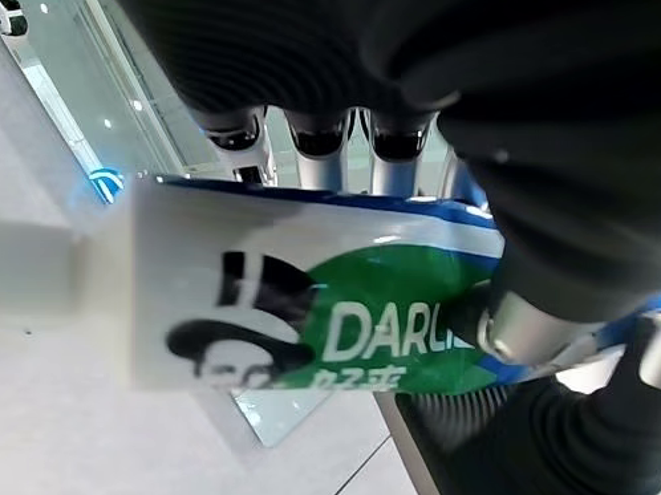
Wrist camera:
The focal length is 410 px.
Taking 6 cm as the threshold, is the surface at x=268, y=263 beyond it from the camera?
Yes.
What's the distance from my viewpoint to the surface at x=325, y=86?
8.0 cm, roughly.
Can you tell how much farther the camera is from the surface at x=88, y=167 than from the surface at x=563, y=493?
34.0 cm farther.
